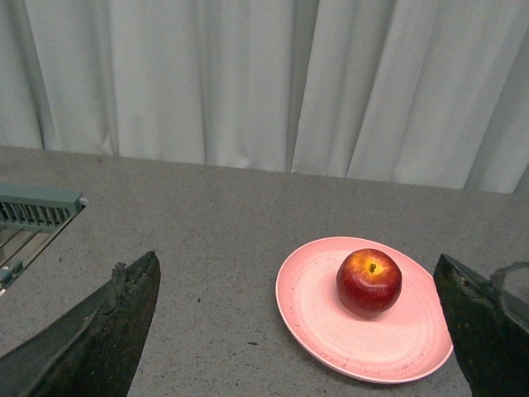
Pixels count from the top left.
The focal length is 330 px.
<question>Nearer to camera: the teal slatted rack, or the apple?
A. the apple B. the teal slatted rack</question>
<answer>A.</answer>
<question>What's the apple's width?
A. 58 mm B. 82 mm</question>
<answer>B.</answer>
